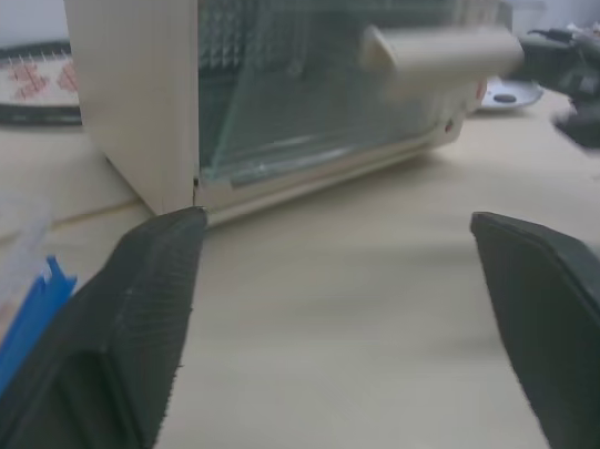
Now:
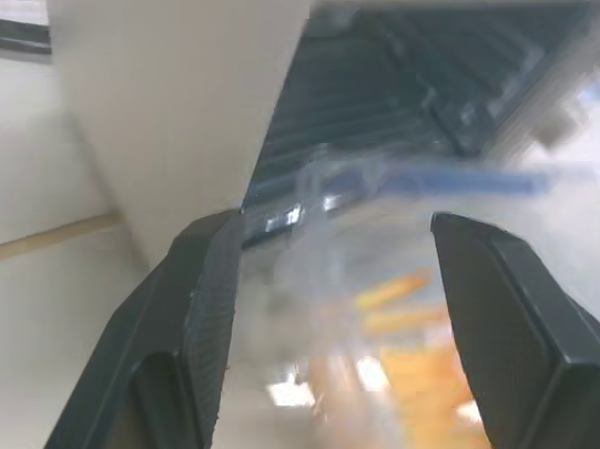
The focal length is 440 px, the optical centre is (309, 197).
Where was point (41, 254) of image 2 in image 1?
[77, 233]
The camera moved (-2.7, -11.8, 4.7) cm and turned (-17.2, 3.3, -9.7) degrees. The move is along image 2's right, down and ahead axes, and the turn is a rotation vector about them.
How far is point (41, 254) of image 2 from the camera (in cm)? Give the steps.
Match in image 1: (77, 233)
Lens distortion: small
Corrected for the turn = (77, 233) rotated by (17.2, -3.3, 9.7) degrees = (43, 53)
Disparity in y = 53 − 254 = -201 px
Pixels from centre = 53 − 197 = -144 px
Depth = (focal length × move down − pixels from centre × move ahead) / disparity = (440 × (-11.8) − (-144) × 4.7) / (-201) = (-5192 − (-676.8)) / (-201) = -4515.2 / (-201) = 22.5 cm
